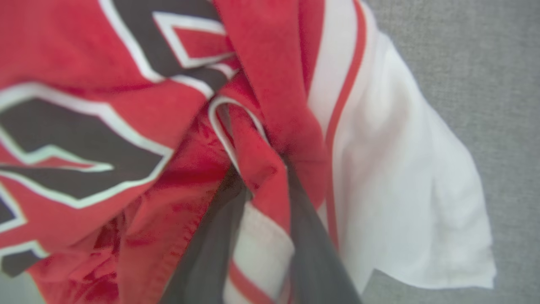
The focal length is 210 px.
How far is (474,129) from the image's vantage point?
0.285ft

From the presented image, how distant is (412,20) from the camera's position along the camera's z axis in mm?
84

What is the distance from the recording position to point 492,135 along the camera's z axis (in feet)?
0.283

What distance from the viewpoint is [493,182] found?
8.9 centimetres

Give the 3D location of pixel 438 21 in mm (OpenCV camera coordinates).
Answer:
(72, -53, 83)

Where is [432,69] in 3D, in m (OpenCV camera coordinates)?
(0.071, -0.033, 0.086)

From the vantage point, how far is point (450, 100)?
0.086m

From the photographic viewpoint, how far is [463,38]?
8.3 cm

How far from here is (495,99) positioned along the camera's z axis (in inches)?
3.32

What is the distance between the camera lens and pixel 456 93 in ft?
0.282

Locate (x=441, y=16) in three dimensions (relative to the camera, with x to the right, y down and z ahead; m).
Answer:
(0.073, -0.055, 0.083)

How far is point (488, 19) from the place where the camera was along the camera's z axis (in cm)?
8.0
